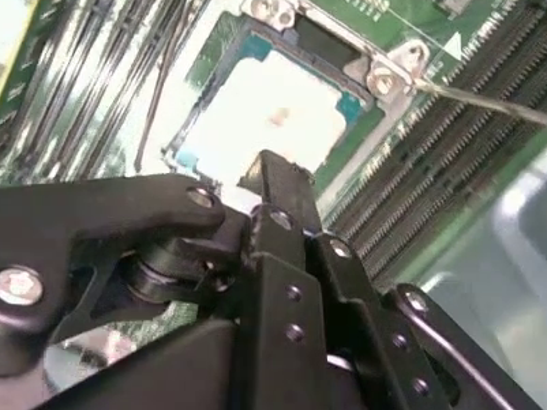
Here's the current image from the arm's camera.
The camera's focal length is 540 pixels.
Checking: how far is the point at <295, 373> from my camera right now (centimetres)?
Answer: 7.4
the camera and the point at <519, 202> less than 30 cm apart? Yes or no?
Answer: yes
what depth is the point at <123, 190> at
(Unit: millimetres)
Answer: 100
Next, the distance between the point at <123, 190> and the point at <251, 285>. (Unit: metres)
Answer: 0.030
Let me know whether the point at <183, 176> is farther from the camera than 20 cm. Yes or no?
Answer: no
